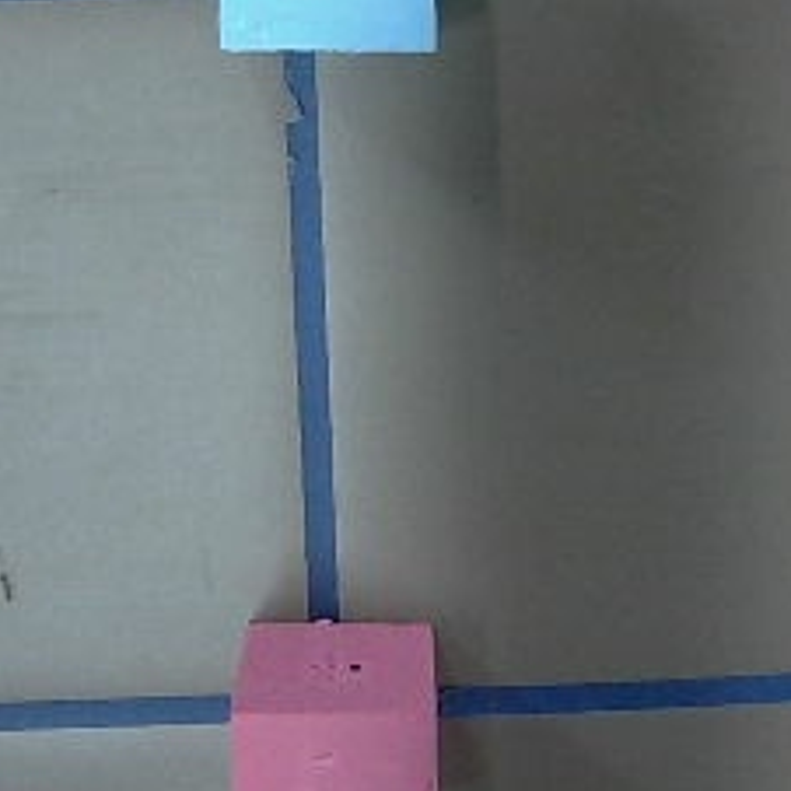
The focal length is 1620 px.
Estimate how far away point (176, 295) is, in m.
0.514
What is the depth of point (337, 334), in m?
0.515
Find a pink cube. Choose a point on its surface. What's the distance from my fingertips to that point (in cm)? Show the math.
Where the fingertips would meet: pixel (467, 747), depth ≈ 16.0 cm
Pink cube: pixel (337, 771), depth ≈ 48.4 cm
Ahead = object depth - fingertip depth = 48.4 - 16.0 = 32.4 cm
Right of the fingertips ≈ -1.5 cm
Down from the fingertips ≈ 12.5 cm
Distance = √(ahead² + right² + down²) = √(32.4² + (-1.5)² + 12.5²) = 34.8 cm
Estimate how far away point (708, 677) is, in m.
0.529
